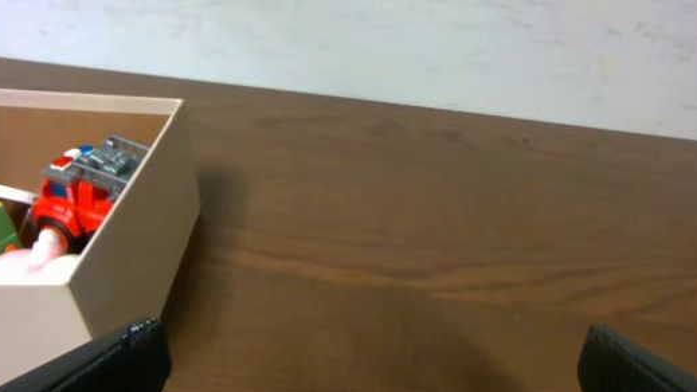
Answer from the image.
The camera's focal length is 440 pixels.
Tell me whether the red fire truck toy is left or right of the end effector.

left

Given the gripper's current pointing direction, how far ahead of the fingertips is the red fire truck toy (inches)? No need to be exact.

7 inches

